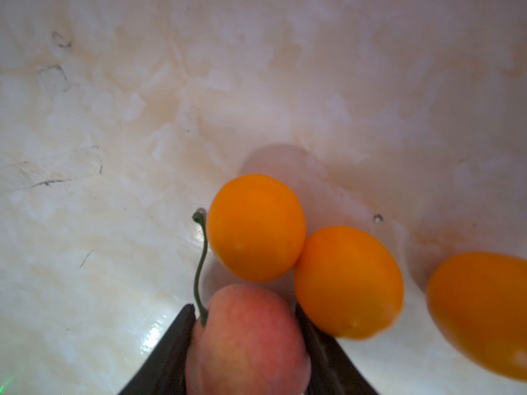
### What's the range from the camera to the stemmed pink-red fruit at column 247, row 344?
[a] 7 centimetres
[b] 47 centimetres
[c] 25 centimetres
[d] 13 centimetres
[a]

